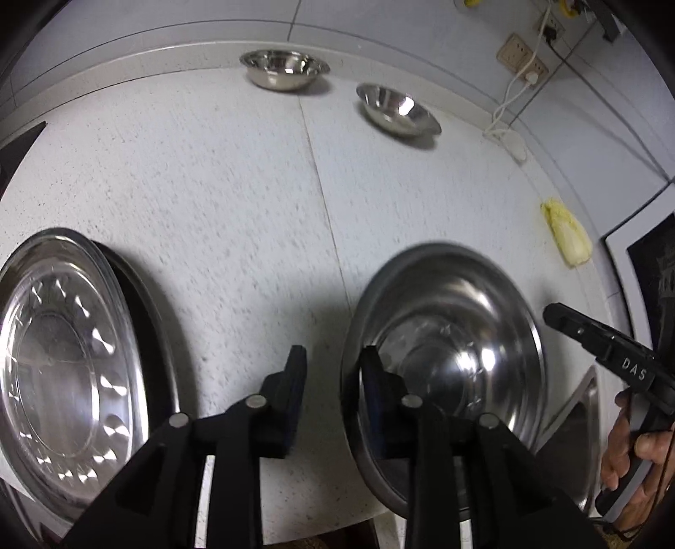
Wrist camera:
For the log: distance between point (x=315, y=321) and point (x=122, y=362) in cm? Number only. 12
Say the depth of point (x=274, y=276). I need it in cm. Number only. 16
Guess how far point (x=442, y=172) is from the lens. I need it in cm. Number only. 28
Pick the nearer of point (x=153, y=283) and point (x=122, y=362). point (x=122, y=362)
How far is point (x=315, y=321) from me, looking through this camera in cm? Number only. 15
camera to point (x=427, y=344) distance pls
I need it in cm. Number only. 17
